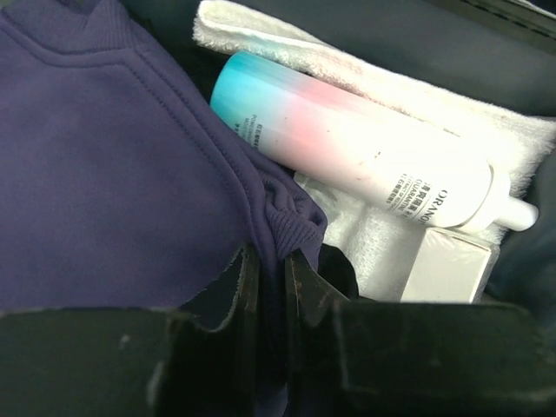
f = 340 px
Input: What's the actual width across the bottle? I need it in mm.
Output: 40 mm
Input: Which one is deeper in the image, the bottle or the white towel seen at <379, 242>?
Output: the white towel
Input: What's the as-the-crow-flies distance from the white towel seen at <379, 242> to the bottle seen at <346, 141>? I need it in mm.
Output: 60 mm
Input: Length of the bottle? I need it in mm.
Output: 157 mm
